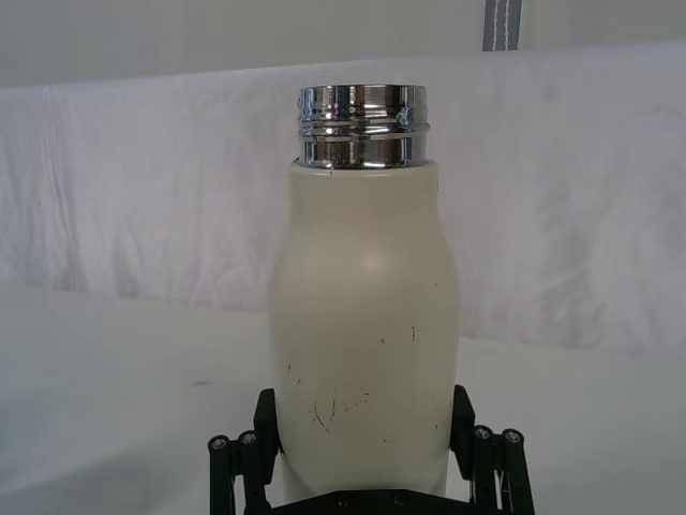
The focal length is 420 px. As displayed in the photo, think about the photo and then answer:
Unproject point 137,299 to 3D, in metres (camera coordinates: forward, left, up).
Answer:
(0.675, 0.337, -0.057)

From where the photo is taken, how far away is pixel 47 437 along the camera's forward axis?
321 mm

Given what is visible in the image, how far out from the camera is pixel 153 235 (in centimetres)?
63.2

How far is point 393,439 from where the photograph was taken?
13.8cm

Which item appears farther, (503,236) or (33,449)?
(503,236)

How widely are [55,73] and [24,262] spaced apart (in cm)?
40.9

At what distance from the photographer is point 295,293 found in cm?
13.0

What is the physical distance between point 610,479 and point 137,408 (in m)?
0.356

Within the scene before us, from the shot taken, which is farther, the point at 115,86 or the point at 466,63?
the point at 115,86

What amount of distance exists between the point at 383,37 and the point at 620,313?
534 millimetres

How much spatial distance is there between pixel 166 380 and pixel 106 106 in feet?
1.402

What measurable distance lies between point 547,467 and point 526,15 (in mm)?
624

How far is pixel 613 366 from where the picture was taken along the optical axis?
0.402 m

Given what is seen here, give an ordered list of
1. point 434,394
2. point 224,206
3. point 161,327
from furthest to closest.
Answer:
point 224,206, point 161,327, point 434,394

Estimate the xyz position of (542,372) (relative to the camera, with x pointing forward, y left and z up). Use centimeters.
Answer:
(39.5, -18.4, -10.2)

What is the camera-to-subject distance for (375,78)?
1.581 ft

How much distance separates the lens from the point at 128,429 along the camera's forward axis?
327 millimetres

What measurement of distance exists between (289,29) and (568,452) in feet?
2.377

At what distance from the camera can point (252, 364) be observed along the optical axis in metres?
0.425

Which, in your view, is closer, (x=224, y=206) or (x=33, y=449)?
(x=33, y=449)

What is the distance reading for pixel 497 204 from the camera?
1.581ft

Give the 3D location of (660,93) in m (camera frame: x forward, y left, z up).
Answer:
(0.416, -0.311, 0.169)

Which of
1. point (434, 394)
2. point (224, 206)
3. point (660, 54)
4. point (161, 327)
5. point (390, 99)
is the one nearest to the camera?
point (390, 99)
